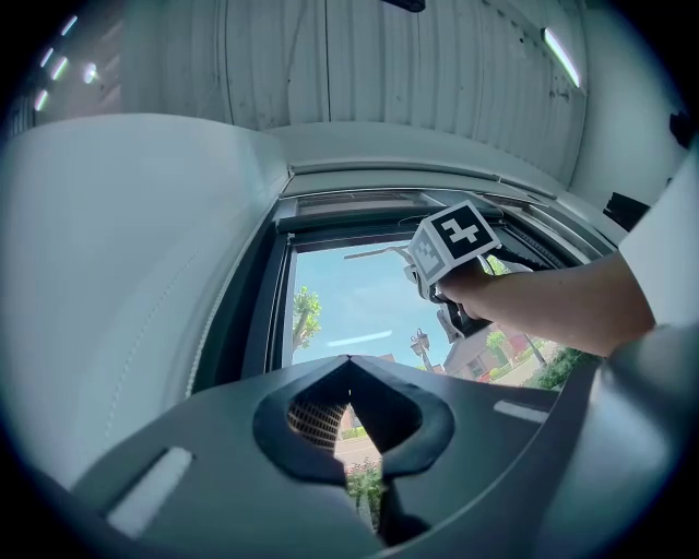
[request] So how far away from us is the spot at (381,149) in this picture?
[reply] 97.0 centimeters
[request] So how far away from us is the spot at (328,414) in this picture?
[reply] 8.0 centimeters
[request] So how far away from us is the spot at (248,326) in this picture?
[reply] 20.3 centimeters
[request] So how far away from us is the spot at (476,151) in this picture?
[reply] 110.2 centimeters
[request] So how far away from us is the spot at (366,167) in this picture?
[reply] 97.8 centimeters
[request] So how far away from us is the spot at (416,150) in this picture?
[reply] 100.9 centimeters
